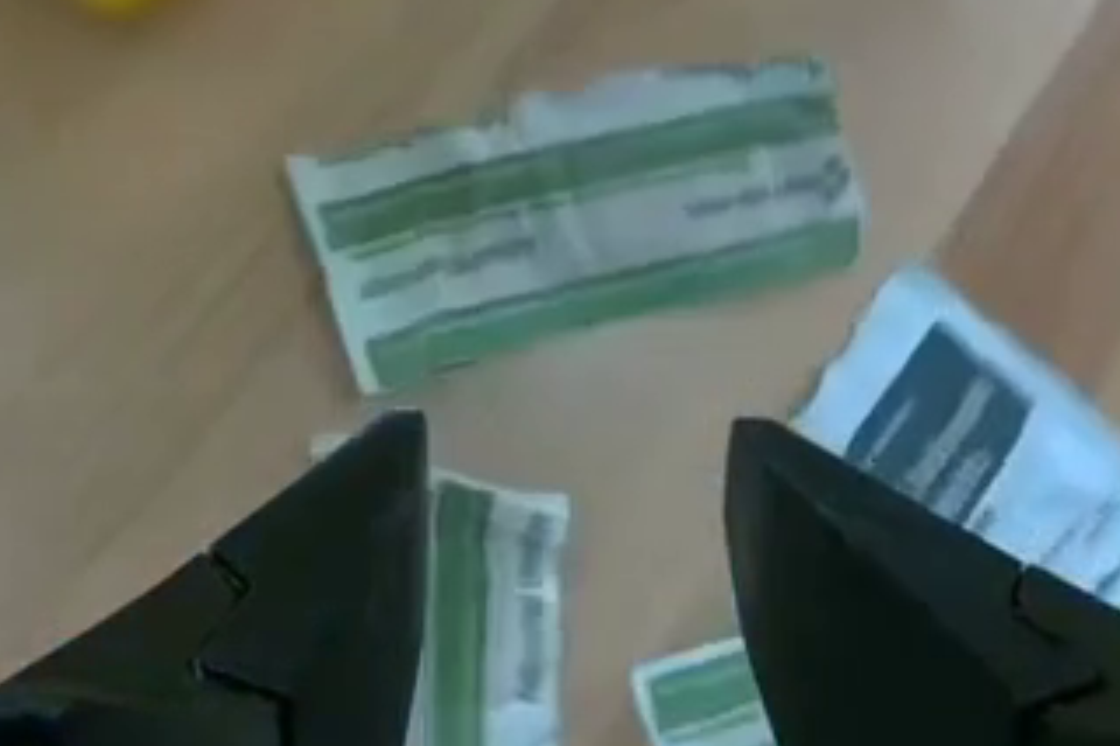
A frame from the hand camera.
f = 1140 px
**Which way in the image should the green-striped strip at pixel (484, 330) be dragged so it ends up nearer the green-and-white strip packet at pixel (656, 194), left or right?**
right

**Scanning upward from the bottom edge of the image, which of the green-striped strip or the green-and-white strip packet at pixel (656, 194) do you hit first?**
the green-striped strip

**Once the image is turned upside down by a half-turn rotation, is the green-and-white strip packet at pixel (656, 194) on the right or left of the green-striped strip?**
left

